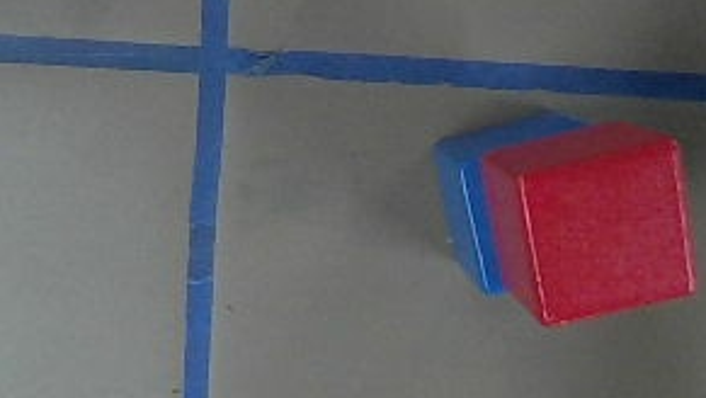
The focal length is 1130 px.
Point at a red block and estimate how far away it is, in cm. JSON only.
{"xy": [588, 205], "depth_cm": 33.6}
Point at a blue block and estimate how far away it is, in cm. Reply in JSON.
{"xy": [459, 156], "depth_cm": 39.3}
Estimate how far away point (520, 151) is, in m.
0.368
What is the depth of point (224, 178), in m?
0.430
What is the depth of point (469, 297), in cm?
44.5
